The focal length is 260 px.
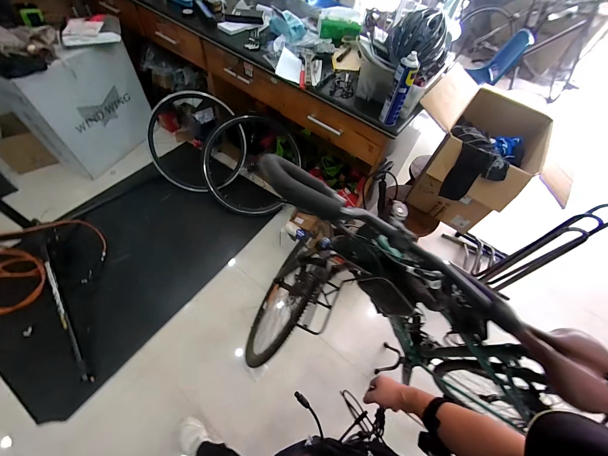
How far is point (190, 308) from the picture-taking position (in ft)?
4.52

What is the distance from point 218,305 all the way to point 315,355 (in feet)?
1.91

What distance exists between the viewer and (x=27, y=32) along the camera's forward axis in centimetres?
132.4

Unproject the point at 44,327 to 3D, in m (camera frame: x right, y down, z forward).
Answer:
(-1.305, 0.498, 1.301)

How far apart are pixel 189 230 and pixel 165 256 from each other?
0.692ft

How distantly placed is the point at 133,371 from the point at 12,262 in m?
0.95

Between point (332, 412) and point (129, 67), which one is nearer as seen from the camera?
point (332, 412)

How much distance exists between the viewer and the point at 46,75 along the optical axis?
139.5cm

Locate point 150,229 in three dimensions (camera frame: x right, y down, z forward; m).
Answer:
(-0.982, 0.008, 1.658)

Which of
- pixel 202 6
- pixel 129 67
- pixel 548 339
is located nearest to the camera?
pixel 548 339

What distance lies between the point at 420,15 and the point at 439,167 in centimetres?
57.2

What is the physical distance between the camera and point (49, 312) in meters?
1.32

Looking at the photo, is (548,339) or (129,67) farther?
(129,67)

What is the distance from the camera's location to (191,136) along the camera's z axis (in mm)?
2215

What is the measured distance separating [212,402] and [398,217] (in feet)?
4.06

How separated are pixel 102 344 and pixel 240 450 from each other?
853 millimetres

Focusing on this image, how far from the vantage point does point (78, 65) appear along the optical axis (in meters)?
1.51

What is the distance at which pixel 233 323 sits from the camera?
1.38m

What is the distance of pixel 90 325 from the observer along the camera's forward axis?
133.8 centimetres

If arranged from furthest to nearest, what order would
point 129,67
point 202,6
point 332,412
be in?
point 129,67, point 202,6, point 332,412

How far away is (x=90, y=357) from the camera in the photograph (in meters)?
1.26

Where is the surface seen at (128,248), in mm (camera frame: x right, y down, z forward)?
(-1085, 125, 1605)

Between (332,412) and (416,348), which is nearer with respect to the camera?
(416,348)
